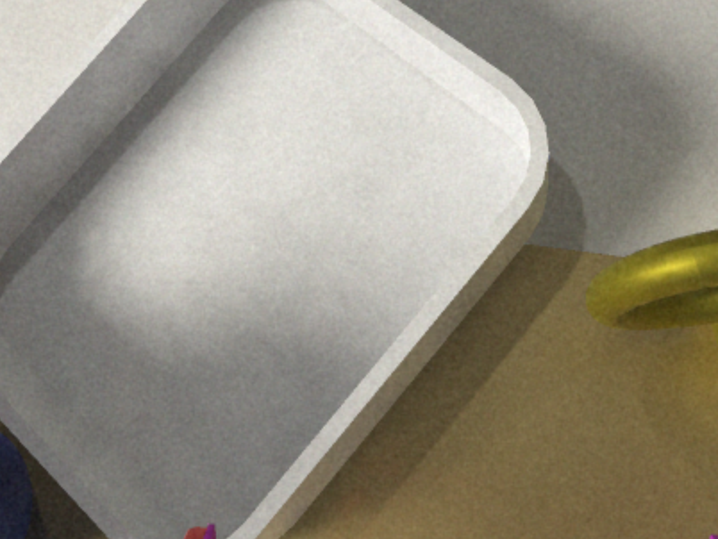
How far does the tray @ (x=229, y=238) lie from the point of view of this shot? Use inches.
about 10.6 in
How far does the camera sit from the point at (x=91, y=195)? Use inches.
about 11.1 in
How far is the point at (x=454, y=322) from me, looking through this camera? Use inches.
about 9.6 in
Distance of the tray @ (x=229, y=238) relative to the point at (x=506, y=370)? Use inches.
about 3.7 in
How distant is the point at (x=502, y=516) from the point at (x=454, y=322)? Use inches.
about 2.2 in
What depth does the camera see the point at (x=627, y=132) at? Use inches.
about 9.9 in
